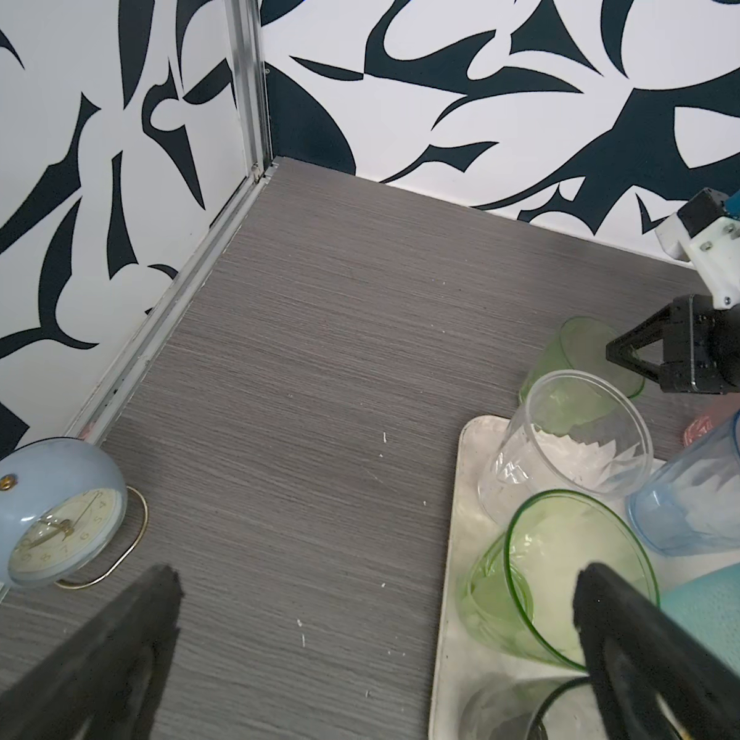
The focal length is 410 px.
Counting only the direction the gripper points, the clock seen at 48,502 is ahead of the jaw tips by 5.0 in.
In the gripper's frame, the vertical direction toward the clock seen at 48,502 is down.
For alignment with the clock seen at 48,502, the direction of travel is left.
